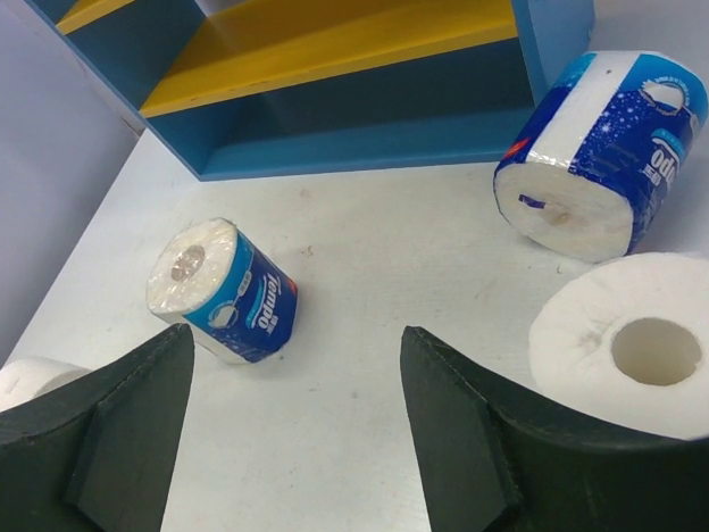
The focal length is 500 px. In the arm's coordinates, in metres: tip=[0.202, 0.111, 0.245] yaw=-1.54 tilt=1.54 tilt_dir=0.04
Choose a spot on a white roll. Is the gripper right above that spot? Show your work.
White roll: pixel (661, 334)
Going straight down, the gripper lands at: (496, 505)
Offset right in the picture ≈ 0.113 m
Offset up in the picture ≈ 0.044 m
Picture right, in the arm's axes = (cos(yaw), sin(yaw)) = (cos(-1.54), sin(-1.54)) = (0.031, -1.000)
Picture up, in the arm's axes = (-sin(yaw), cos(yaw)) = (1.000, 0.031)
Move = offset right * picture right + offset up * picture up = 0.113 * (0.031, -1.000) + 0.044 * (1.000, 0.031) = (0.048, -0.112) m
Target = tip + move = (0.202, 0.111) + (0.048, -0.112) = (0.250, -0.001) m
Distance to move = sqrt(0.048^2 + (-0.112)^2) = 0.122 m
Lined up (within 0.02 m)? 0.122 >= 0.02, so no
